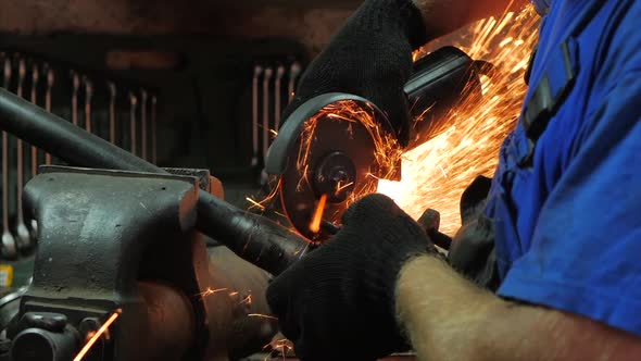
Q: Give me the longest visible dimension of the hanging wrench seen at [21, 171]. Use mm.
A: About 301 millimeters, I think.
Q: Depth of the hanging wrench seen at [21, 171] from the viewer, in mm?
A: 2045 millimeters.
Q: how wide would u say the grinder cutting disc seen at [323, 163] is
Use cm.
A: That'd be about 11.9 centimeters.
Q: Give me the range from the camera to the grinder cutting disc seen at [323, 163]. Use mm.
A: It's about 1047 millimeters away.
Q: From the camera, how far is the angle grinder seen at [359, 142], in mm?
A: Close to 1072 millimeters.
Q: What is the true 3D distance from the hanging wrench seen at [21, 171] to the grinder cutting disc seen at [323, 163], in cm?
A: 110.5 centimeters
